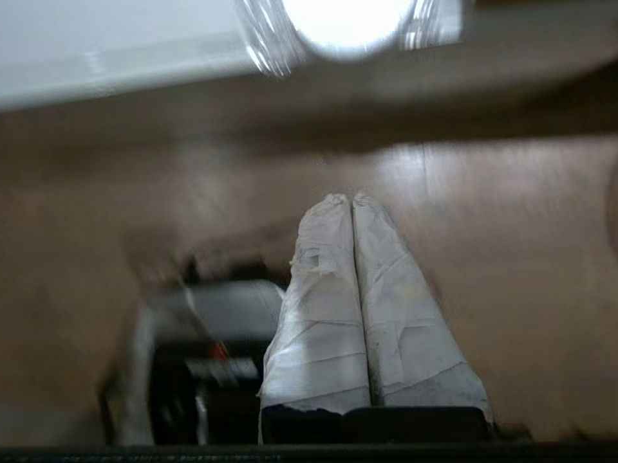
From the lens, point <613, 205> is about 78.7 centimetres away.
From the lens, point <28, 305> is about 111.4 centimetres away.
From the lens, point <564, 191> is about 80.4 centimetres away.
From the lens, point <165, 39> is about 32.7 centimetres away.
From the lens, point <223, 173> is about 96.3 centimetres away.
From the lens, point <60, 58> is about 35.1 centimetres away.
